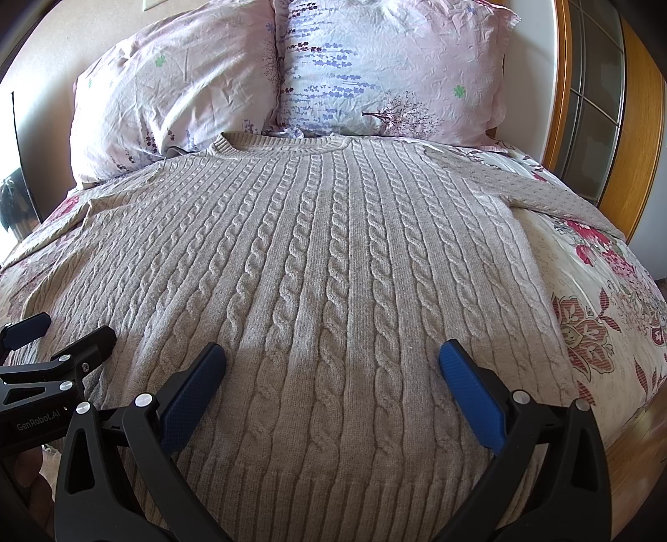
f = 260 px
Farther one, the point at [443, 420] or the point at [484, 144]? point at [484, 144]
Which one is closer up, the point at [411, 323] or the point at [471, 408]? point at [471, 408]
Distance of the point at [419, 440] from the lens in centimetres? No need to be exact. 9
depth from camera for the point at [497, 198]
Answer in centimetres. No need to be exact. 21
